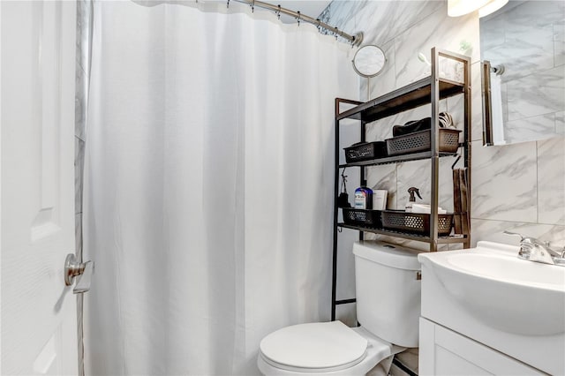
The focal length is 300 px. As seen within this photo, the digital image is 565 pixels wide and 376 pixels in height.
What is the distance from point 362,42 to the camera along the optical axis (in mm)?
1847

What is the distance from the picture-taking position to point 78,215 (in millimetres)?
1297

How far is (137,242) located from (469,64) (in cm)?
160

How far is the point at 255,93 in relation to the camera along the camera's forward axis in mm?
1553

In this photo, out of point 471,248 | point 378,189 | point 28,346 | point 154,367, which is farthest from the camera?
point 378,189

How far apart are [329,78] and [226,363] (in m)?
1.63

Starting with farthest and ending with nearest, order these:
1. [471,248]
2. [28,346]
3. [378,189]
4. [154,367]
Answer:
[378,189] → [154,367] → [471,248] → [28,346]

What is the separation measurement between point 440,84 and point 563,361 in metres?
0.95

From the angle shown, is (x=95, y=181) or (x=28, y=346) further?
(x=95, y=181)

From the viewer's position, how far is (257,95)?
1.56m

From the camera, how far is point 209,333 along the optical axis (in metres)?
1.48

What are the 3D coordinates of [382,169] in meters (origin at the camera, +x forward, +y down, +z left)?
(1.68, -0.10, -0.56)

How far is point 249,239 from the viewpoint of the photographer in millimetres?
1522

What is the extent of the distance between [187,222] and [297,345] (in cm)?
74

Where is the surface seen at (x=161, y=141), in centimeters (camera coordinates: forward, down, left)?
(140, -22, 56)

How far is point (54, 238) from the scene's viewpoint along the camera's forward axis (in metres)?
0.52

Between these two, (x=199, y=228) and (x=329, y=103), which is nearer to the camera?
(x=199, y=228)

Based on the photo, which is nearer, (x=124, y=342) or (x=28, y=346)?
(x=28, y=346)

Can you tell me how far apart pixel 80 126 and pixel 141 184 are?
35 cm

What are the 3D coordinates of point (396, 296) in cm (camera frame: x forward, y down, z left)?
(127, 46, -48)

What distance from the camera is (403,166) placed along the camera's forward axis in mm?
1527

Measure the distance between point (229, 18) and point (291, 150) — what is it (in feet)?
2.40

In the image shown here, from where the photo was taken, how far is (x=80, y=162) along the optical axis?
51.9 inches
